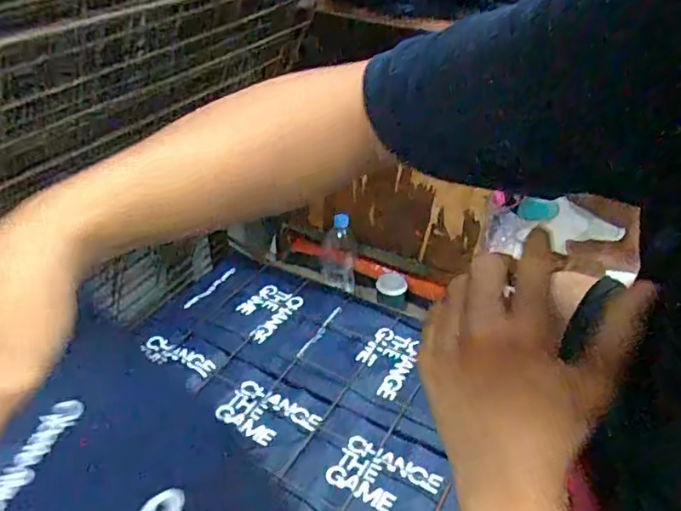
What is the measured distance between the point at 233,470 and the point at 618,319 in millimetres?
669

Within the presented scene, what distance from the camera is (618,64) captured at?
0.411m

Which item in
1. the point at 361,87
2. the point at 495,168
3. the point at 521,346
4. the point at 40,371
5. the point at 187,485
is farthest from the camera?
the point at 187,485

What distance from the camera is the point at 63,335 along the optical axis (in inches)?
10.06

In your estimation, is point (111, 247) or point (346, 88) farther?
point (346, 88)

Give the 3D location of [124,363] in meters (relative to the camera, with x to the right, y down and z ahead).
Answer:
(-0.356, 0.178, 0.951)

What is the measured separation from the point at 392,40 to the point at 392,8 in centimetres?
5.5

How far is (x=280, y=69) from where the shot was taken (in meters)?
0.903

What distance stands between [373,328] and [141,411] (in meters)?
0.423

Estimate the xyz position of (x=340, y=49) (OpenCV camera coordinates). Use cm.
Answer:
(0.1, -33.5, 93.8)

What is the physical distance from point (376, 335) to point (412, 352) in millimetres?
70

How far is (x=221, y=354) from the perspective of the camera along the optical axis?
3.318ft

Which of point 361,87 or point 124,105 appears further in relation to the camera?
point 124,105

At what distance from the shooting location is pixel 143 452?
0.814 meters

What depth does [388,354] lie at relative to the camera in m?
1.015

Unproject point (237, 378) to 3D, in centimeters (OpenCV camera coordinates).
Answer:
(-17.2, 20.6, 96.4)

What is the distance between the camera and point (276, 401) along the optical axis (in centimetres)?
92.7

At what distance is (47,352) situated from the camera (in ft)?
0.824

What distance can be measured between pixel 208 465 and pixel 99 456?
0.485 ft

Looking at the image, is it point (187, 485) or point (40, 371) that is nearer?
point (40, 371)

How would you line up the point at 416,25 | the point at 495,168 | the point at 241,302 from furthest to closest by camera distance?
the point at 241,302, the point at 416,25, the point at 495,168

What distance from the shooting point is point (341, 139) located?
0.366m

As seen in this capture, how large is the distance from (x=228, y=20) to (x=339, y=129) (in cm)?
45.4
